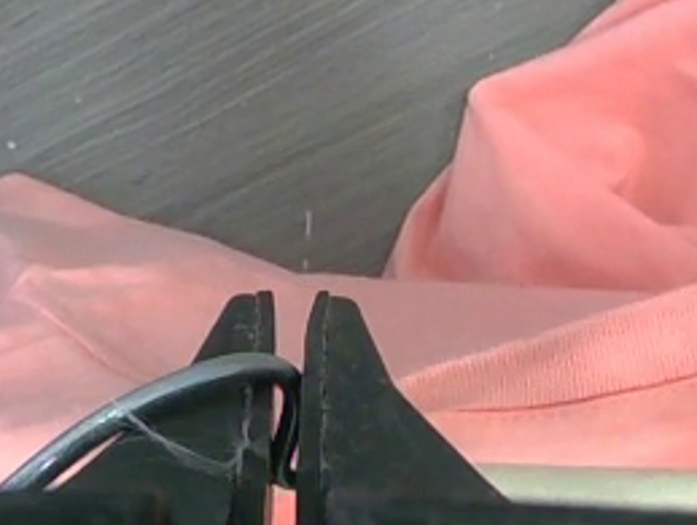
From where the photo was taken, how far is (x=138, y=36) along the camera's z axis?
45.2cm

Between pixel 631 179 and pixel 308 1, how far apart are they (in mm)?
152

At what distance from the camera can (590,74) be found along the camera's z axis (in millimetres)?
399

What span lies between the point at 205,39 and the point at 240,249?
9.2cm

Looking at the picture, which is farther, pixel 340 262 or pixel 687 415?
pixel 340 262

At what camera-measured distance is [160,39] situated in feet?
1.478

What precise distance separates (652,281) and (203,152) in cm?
19.1

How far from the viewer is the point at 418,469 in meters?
0.087

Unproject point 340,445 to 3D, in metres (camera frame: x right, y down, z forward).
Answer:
(-0.001, 0.016, 0.092)

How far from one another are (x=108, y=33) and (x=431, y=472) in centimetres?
40.0

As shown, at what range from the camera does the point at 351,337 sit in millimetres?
126

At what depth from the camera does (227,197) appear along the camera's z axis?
1.462ft

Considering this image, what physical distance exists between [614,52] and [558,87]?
0.024 metres

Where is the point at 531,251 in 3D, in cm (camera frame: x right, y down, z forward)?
(6.6, -0.4, 38.9)

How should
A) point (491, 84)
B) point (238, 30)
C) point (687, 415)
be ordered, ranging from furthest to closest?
point (238, 30), point (491, 84), point (687, 415)

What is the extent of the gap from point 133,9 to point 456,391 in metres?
0.322

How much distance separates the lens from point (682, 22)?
0.379 metres

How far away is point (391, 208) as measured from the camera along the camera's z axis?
17.18 inches

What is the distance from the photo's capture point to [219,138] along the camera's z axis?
1.465 feet

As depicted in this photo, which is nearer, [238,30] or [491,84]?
[491,84]

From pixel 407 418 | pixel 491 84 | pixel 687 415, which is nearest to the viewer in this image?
pixel 407 418

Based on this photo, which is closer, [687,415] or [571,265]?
[687,415]

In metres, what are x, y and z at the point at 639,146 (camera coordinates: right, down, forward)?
(0.109, -0.044, 0.402)
